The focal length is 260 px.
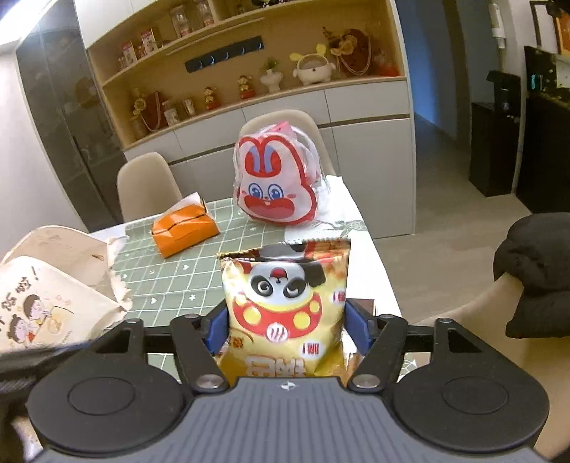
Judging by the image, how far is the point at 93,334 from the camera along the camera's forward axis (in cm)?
42.4

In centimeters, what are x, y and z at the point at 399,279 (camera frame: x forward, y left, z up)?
(136.5, -61.1, -21.3)

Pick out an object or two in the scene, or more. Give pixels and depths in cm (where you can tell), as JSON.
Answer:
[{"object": "torn paper bag", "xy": [46, 285]}, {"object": "black jacket", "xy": [534, 271]}, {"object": "orange tissue pack", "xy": [185, 226], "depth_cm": 59.2}, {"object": "red-and-white rabbit-shaped bag", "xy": [276, 185], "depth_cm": 52.9}]

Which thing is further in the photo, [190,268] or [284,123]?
[190,268]

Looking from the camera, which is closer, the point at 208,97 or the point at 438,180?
the point at 208,97

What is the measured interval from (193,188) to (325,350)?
154.9 cm

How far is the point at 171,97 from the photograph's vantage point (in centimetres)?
141.5

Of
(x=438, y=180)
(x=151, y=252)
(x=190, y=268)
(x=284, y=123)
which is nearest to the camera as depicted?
(x=284, y=123)

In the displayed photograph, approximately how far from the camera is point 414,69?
2.503 metres

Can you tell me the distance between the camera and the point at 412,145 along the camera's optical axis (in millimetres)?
1237

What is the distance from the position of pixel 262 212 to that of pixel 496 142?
6.390 feet

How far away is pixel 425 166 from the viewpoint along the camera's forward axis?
225.0cm

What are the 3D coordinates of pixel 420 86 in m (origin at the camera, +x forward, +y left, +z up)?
(2.660, -1.680, 1.962)

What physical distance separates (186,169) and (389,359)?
156.7cm

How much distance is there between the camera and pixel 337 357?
0.377 ft

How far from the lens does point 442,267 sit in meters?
1.336

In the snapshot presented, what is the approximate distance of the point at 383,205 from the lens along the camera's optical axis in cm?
148.3

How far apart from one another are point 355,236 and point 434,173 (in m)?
2.117
